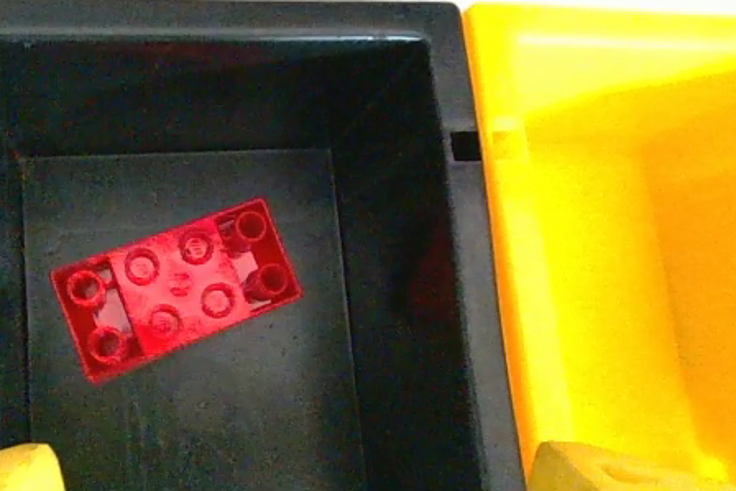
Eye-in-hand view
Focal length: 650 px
Operator: If the camera turned toward the yellow bin at x=646, y=255 and badly overshot, from which edge of the view would the yellow bin at x=646, y=255 leave, right or left?
Robot: left
Operator: As a diptych made by cutting this image in two, which panel omits the part of the yellow bin at x=646, y=255, right or left?
Robot: left
